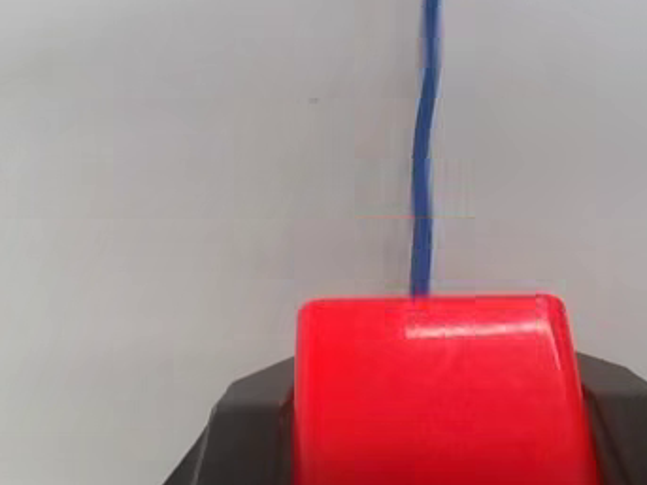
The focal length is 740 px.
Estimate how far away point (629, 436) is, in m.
0.069
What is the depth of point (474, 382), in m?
0.074
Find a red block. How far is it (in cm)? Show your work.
Pixel: (444, 470)
Endpoints: (295, 468), (595, 462)
Size in the image = sqrt((595 - 295)^2 + (468 - 462)^2) = 300 px
Physical size ≈ 2.8 cm
Depth = focal length * physical size / size in the image = 740 * 2.8 / 300 = 6.9 cm
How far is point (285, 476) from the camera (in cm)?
7.0
